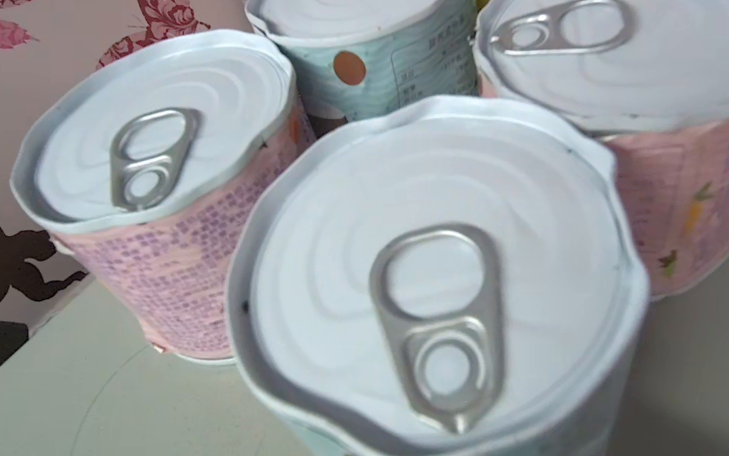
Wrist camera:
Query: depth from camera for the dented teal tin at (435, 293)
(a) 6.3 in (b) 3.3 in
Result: b
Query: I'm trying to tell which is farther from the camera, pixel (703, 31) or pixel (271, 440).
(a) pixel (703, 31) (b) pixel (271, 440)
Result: b
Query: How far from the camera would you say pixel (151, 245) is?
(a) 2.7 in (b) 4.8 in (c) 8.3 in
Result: b
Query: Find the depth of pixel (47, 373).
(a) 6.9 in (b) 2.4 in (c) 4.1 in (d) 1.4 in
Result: a
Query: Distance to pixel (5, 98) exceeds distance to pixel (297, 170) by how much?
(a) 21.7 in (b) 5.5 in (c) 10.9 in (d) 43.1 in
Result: a
